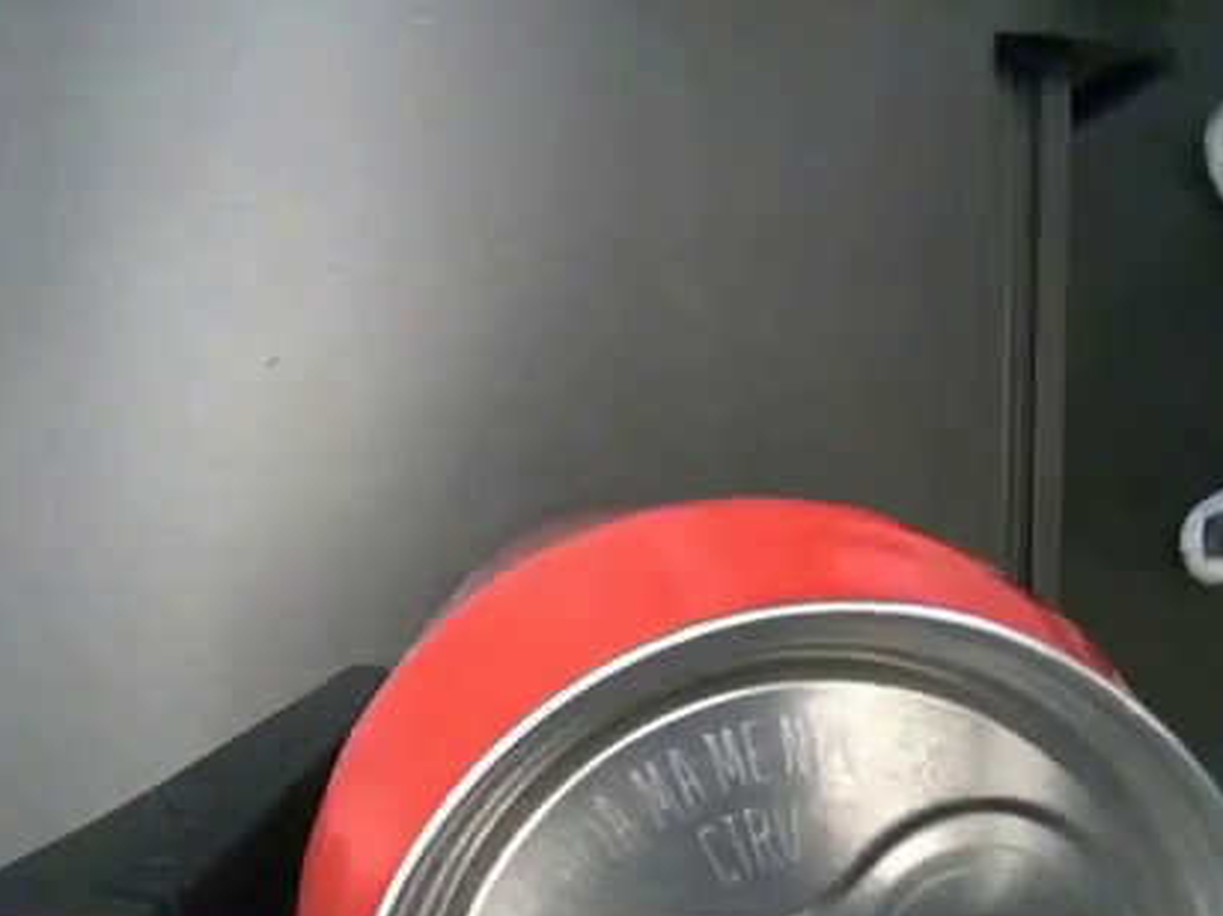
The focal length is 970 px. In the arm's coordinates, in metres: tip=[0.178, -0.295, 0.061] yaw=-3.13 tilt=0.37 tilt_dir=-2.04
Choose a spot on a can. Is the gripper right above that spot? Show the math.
Can: at (772, 816)
Going straight down, the gripper lands at: (687, 713)
Gap right in the picture ≈ -0.010 m (measured in the arm's xy plane; from this camera angle, the point appears right of the landing spot)
Gap up in the picture ≈ 0.005 m (measured in the arm's xy plane; from this camera angle, the point appears below the landing spot)
Picture right, in the arm's axes = (cos(yaw), sin(yaw)) = (cos(-3.13), sin(-3.13)) = (-1.000, -0.012)
Picture up, in the arm's axes = (-sin(yaw), cos(yaw)) = (0.012, -1.000)
Move = gap right × picture right + gap up × picture up = -0.010 × (-1.000, -0.012) + 0.005 × (0.012, -1.000) = (0.010, -0.005) m
Target = tip + move = (0.178, -0.295) + (0.010, -0.005) = (0.188, -0.300) m
Length of the move = √(0.010² + (-0.005)²) = 0.011 m
Lined up (within 0.02 m)? 0.011 < 0.02, so yes
